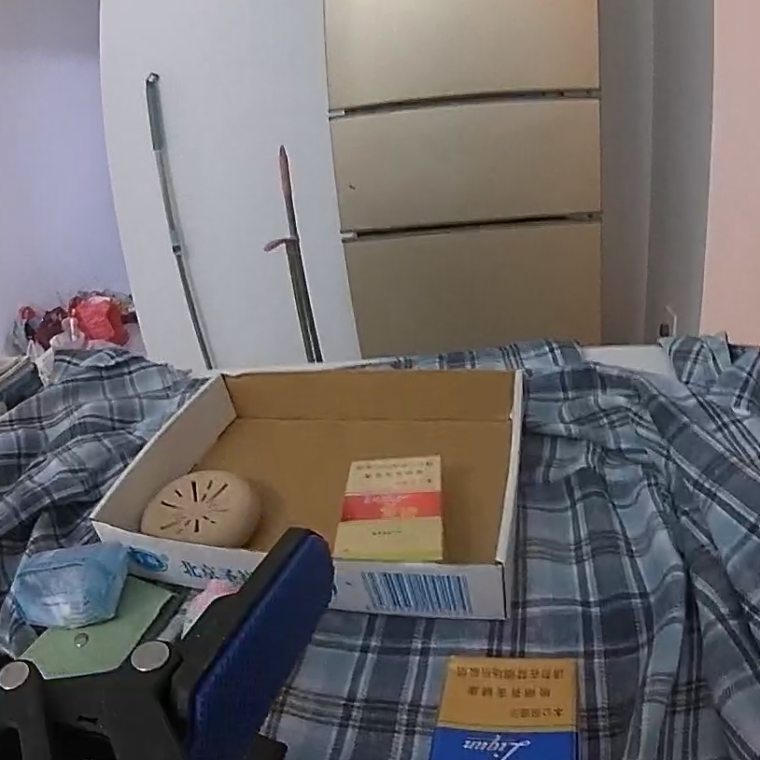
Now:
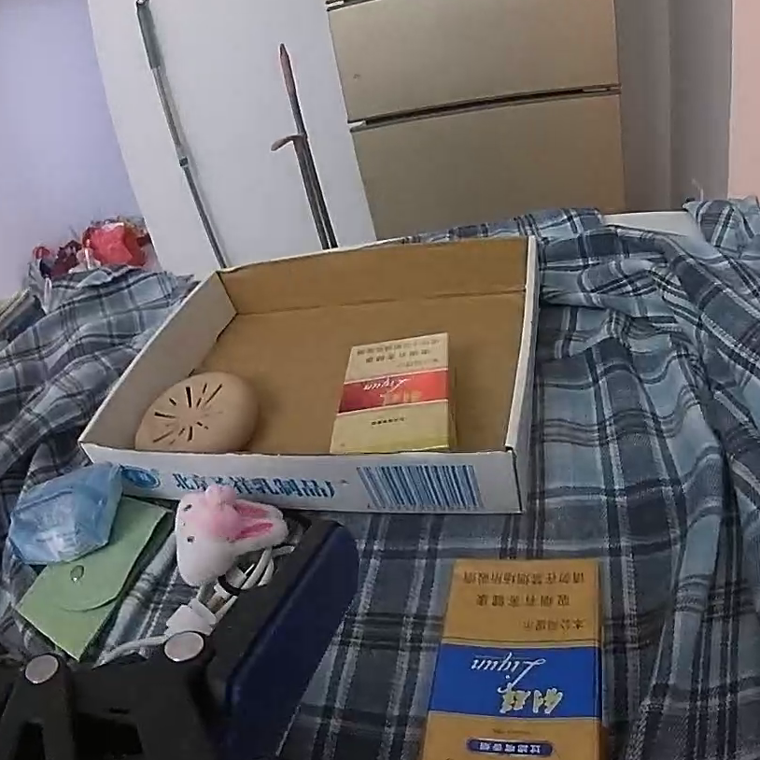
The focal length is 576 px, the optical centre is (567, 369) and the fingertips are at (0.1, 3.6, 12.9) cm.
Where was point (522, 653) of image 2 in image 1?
[509, 735]
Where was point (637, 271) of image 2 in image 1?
[613, 406]
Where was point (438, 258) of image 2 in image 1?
[430, 384]
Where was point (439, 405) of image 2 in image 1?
[433, 521]
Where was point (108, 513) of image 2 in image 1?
[116, 590]
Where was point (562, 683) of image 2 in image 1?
out of view
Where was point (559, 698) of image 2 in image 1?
out of view
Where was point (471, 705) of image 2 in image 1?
out of view
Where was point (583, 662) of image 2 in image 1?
[562, 744]
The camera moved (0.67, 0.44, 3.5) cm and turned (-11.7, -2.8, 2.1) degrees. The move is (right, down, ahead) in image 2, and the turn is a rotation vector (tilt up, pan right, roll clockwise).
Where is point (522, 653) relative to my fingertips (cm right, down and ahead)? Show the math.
In image 1: (509, 735)
Lens distortion: too large to triangulate
Depth ≈ 16.8 cm
Right of the camera ≈ -1.4 cm
Down from the camera ≈ 9.1 cm
Offset = (right, down, depth) − fingertips = (-1.4, 9.1, 16.8) − (0.1, 3.6, 12.9) = (-1.5, 5.5, 3.9) cm
Between the fingers? no
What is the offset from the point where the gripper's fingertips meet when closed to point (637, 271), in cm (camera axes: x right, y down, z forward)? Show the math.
In image 1: (613, 406)
Lens distortion: too large to triangulate
Depth ≈ 34.0 cm
Right of the camera = (x − centre x) × depth ÷ focal length = (637 − 567) × 34.0 ÷ 576 = 4.1 cm
Down from the camera = (y − centre y) × depth ÷ focal length = (271 − 369) × 34.0 ÷ 576 = -5.8 cm
Offset = (right, down, depth) − fingertips = (4.1, -5.8, 34.0) − (0.1, 3.6, 12.9) = (4.0, -9.4, 21.1) cm
Between the fingers? no
